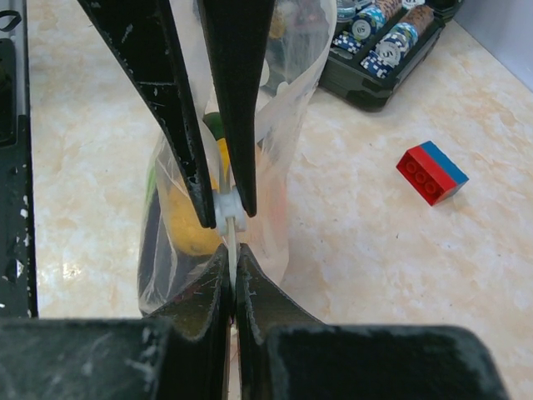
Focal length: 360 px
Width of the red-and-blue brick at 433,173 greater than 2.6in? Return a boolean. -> False
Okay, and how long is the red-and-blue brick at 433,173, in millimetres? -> Approx. 69mm
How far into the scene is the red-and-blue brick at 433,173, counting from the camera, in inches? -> Approx. 15.7in
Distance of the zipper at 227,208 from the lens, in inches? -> Approx. 4.5in
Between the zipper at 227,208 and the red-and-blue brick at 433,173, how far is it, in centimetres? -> Approx. 35.9cm
